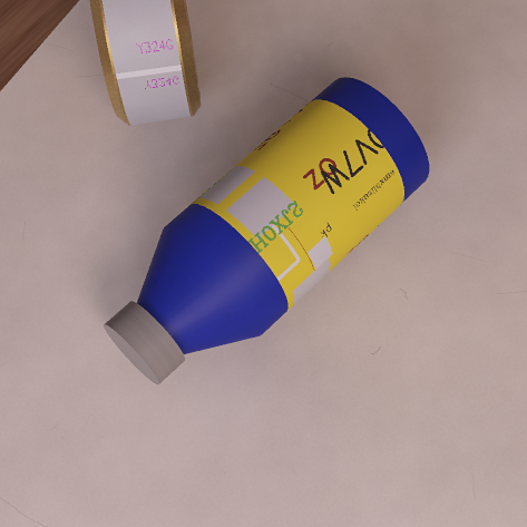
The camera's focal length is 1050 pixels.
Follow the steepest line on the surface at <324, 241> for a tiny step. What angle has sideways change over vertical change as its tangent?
roughly 31°
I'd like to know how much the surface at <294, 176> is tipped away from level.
roughly 3°
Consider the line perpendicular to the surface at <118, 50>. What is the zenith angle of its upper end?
roughly 54°
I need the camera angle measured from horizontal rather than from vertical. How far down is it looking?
roughly 64°
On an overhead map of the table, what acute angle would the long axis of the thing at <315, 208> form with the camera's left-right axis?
roughly 45°
